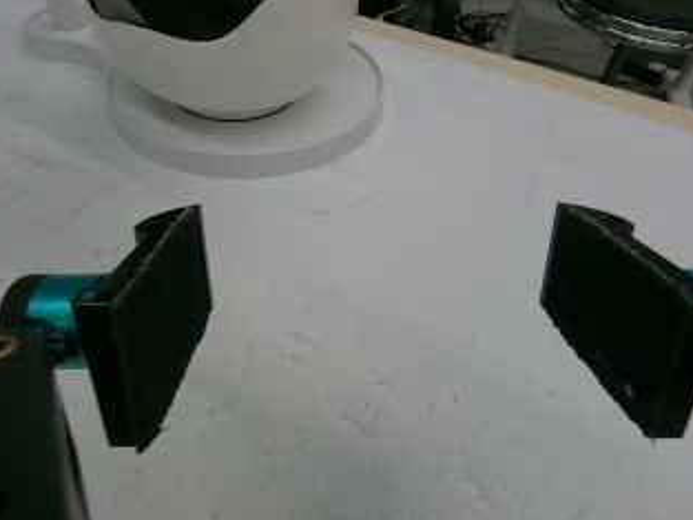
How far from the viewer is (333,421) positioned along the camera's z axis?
0.166m

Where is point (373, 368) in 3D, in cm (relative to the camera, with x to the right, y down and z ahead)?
(1.0, 4.1, 18.1)

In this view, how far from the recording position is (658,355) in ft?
0.259

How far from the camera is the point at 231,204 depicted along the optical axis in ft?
0.772

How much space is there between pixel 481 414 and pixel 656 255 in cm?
10.3

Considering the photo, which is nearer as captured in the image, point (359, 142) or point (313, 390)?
point (313, 390)

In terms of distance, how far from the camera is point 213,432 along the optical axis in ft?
0.526

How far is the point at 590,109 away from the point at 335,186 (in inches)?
7.63

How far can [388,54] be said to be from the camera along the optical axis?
35.4 cm

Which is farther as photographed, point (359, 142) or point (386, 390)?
point (359, 142)

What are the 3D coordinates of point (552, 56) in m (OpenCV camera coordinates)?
(0.792, -0.784, 1.858)

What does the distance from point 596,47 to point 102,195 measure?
7.232 feet

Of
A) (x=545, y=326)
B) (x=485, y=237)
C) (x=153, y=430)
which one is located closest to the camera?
(x=153, y=430)

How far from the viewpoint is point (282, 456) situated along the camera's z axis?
6.17 inches

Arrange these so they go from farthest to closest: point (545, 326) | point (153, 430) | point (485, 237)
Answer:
point (485, 237)
point (545, 326)
point (153, 430)

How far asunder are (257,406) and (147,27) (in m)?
0.163

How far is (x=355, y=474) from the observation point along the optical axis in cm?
15.5

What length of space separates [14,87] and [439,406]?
0.310 meters

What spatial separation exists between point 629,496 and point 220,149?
22.3 cm

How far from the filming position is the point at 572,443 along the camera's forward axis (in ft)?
0.549

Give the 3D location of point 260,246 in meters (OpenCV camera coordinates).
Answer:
(-0.039, -0.006, 0.218)

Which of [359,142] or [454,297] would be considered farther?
[359,142]

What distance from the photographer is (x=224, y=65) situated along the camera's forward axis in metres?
0.210
